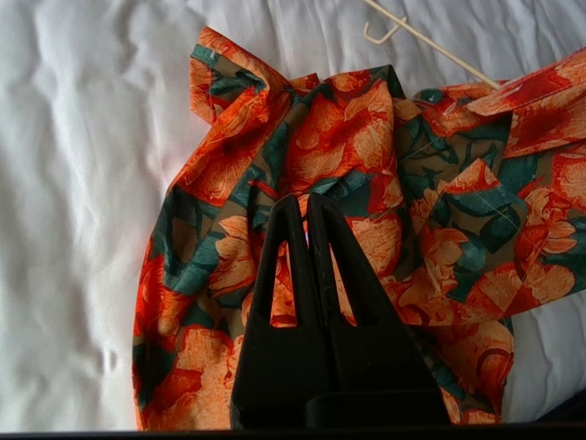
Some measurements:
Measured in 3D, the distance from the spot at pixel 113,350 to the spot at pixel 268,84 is 8 inches.
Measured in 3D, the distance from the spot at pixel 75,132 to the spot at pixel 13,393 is 7 inches.
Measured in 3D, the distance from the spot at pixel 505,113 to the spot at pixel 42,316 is 14 inches.
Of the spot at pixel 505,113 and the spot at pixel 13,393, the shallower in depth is the spot at pixel 13,393.
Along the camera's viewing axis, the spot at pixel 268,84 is 11 inches out.
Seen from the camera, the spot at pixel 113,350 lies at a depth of 11 inches.
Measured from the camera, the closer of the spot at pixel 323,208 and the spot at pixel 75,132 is the spot at pixel 323,208.
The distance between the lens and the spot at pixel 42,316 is 10 inches.
